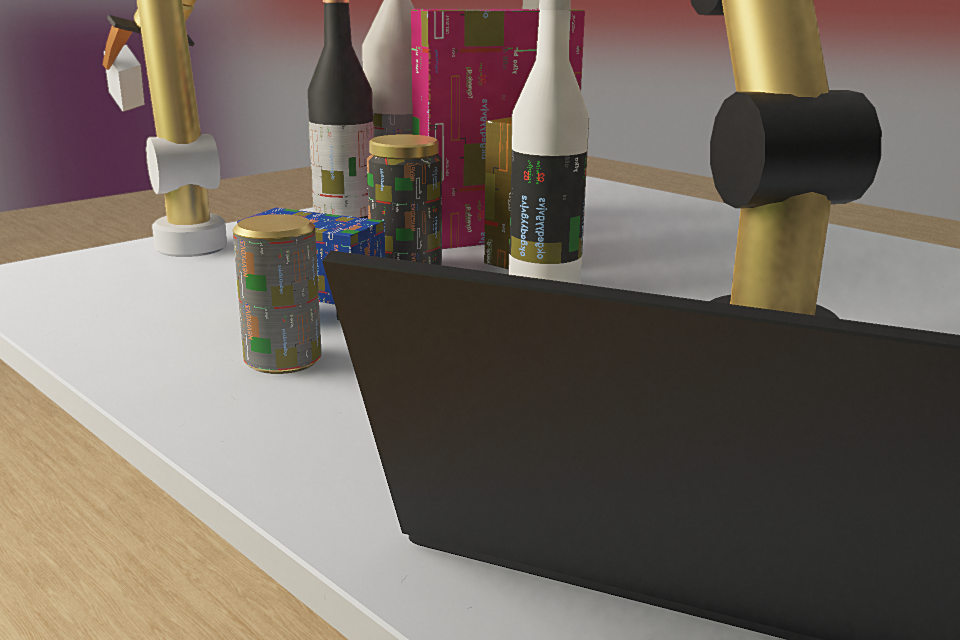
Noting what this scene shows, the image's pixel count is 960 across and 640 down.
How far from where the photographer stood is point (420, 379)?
442mm

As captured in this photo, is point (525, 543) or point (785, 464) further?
point (525, 543)

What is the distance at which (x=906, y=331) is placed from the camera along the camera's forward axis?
0.331 metres

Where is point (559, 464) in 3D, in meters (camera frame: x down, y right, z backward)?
(0.069, 0.038, -0.445)

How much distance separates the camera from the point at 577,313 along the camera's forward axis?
37.7 cm

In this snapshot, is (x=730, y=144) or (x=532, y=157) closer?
(x=730, y=144)

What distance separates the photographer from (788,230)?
759mm

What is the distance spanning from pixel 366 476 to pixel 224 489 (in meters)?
0.091

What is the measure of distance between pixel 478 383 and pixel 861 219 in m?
4.995

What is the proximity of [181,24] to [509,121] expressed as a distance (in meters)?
0.394

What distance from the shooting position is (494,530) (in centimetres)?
50.2

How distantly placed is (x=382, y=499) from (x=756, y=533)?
251 mm

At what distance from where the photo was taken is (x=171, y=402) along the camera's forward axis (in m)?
0.718

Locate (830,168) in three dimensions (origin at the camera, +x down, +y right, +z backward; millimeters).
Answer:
(-120, 278, -734)

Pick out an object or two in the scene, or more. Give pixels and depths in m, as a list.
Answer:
- bottle (339, 120): 1.070 m
- laptop (667, 446): 0.408 m

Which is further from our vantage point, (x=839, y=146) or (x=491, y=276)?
(x=839, y=146)

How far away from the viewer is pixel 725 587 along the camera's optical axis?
45.8 cm

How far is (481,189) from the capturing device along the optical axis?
44.39 inches
